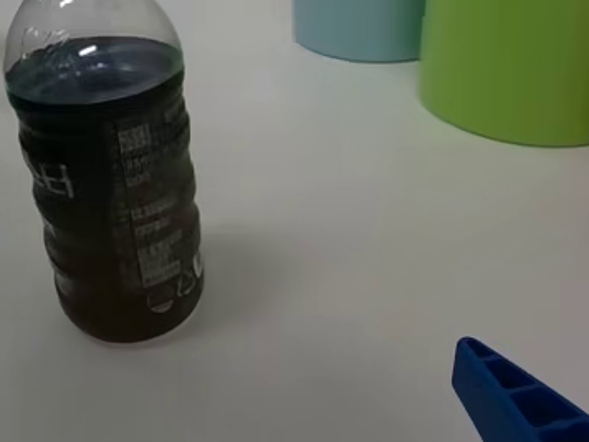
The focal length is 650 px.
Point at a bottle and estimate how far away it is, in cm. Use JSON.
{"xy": [93, 81], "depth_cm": 22.3}
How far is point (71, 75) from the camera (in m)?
0.223
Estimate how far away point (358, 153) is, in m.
0.420
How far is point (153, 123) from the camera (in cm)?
23.7
